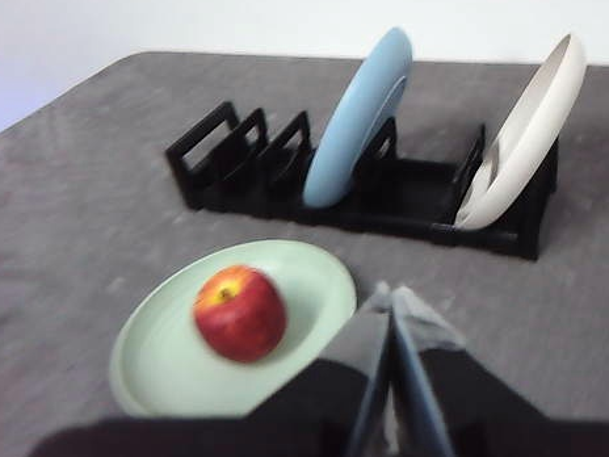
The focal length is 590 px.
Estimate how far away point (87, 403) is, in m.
0.480
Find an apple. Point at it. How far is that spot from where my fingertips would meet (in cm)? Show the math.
Where the fingertips would meet: pixel (391, 304), depth ≈ 13.4 cm
Apple: pixel (238, 310), depth ≈ 45.0 cm
Forward = object depth − fingertip depth = 45.0 − 13.4 = 31.6 cm
Right of the fingertips ≈ -11.7 cm
Down from the fingertips ≈ 6.6 cm
Straight-line distance = √(forward² + right² + down²) = √(31.6² + (-11.7)² + 6.6²) = 34.3 cm
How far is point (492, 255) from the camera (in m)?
0.557
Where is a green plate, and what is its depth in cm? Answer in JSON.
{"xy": [167, 374], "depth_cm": 49.4}
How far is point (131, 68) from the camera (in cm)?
106.8
